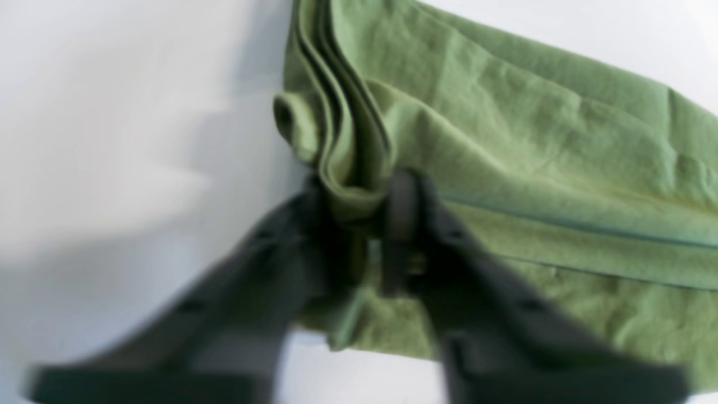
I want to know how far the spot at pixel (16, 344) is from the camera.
12.0 cm
